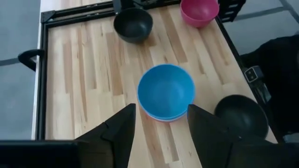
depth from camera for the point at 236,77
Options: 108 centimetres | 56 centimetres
56 centimetres
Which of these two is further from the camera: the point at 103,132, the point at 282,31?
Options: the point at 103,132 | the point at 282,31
the point at 282,31
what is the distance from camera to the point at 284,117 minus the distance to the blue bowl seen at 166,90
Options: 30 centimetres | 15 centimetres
30 centimetres
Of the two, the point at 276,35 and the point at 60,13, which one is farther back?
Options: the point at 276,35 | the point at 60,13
the point at 276,35
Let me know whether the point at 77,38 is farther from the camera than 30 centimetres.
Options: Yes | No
Yes
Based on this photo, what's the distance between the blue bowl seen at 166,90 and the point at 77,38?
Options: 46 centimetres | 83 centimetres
46 centimetres
